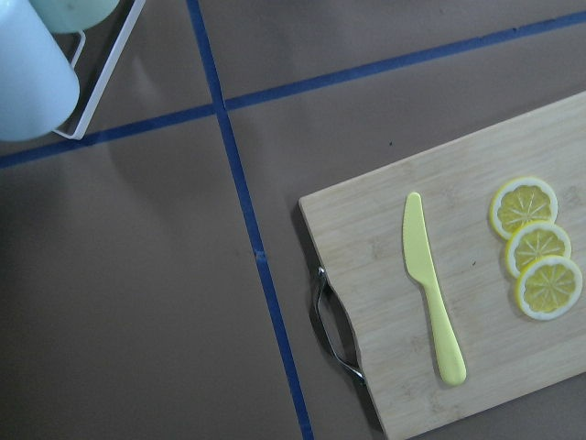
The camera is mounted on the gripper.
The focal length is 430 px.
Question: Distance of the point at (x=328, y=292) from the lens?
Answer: The depth at the point at (x=328, y=292) is 38 cm.

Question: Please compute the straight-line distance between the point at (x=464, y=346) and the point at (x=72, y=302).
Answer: In the real scene, the point at (x=464, y=346) and the point at (x=72, y=302) are separated by 35 cm, point to point.

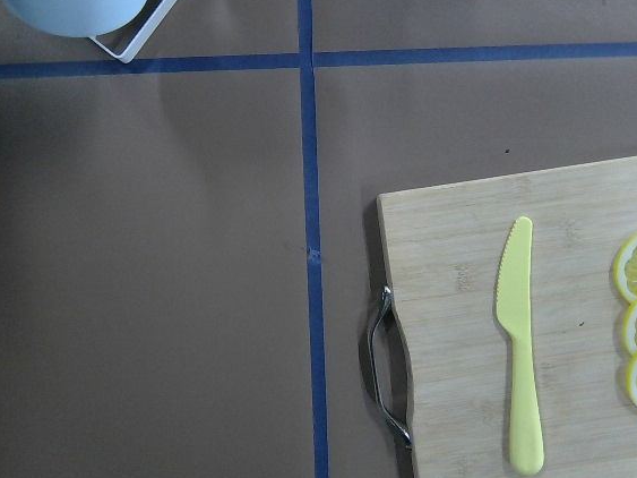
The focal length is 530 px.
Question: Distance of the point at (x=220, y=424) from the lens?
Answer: The depth at the point at (x=220, y=424) is 37 cm.

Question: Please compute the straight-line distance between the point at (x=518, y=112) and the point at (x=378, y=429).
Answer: In the real scene, the point at (x=518, y=112) and the point at (x=378, y=429) are separated by 24 cm, point to point.

